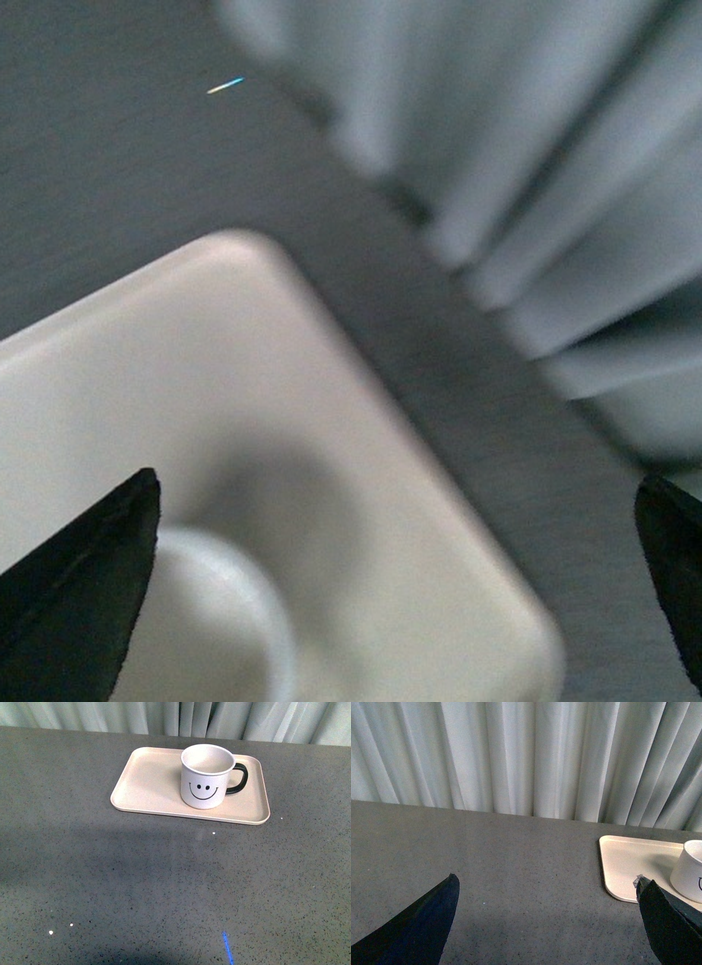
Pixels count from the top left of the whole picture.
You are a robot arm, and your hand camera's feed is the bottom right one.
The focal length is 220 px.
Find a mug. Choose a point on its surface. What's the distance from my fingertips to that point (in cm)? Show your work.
Where the fingertips would meet: at (545, 882), depth ≈ 10.2 cm
Mug: at (691, 872), depth ≈ 37.9 cm
Ahead = object depth - fingertip depth = 37.9 - 10.2 = 27.7 cm
Right of the fingertips ≈ 28.0 cm
Down from the fingertips ≈ 4.1 cm
Total distance = sqrt(ahead^2 + right^2 + down^2) = sqrt(27.7^2 + 28.0^2 + 4.1^2) = 39.6 cm
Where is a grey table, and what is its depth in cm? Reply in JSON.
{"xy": [488, 866], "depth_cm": 48.3}
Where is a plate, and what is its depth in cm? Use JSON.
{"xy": [631, 861], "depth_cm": 50.9}
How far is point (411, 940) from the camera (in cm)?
6.6
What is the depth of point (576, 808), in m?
0.680
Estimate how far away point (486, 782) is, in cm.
68.5
